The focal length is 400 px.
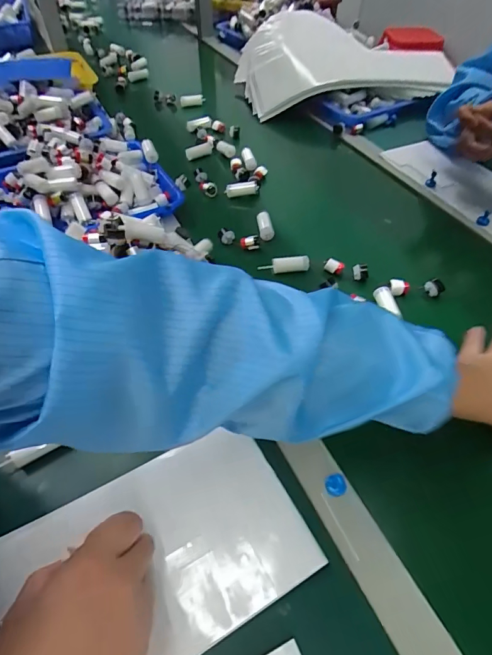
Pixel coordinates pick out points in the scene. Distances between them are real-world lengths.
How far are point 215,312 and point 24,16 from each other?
1740 millimetres

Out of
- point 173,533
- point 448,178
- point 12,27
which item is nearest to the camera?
point 173,533

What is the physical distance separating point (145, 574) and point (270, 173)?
92.9cm

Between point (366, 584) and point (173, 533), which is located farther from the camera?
point (173, 533)

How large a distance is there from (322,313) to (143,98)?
38.14 inches

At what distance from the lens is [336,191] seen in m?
0.926

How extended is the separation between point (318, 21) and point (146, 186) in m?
0.767

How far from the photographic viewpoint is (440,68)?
1.092 metres

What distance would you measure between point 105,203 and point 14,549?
48.4 centimetres

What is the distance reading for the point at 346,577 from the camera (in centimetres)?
31.9

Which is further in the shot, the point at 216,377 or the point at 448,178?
the point at 448,178

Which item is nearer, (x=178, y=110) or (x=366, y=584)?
(x=366, y=584)

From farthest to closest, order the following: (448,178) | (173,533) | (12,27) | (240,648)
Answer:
(12,27)
(448,178)
(173,533)
(240,648)

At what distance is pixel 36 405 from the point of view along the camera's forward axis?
0.218 m

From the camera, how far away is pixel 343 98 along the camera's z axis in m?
0.907

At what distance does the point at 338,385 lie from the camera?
11.14 inches

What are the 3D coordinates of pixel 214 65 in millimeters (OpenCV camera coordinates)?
(-117, -984, 1504)

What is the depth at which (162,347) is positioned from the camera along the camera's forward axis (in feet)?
0.743

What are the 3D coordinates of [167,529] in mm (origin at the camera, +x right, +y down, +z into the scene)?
(-79, 205, 406)

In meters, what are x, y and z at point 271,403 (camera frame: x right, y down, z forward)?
(0.017, 0.051, 0.270)

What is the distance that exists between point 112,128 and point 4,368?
32.99 inches

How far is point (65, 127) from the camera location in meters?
0.793

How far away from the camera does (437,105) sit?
2.646ft
